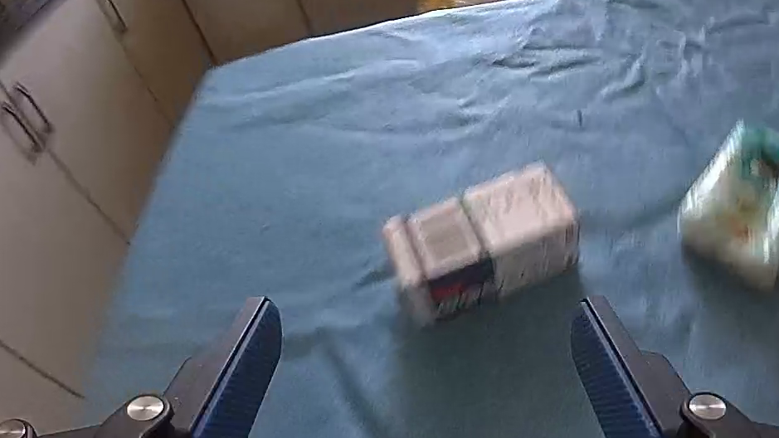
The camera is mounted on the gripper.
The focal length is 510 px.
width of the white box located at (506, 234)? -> 4.8 cm
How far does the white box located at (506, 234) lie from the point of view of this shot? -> 20.1 cm
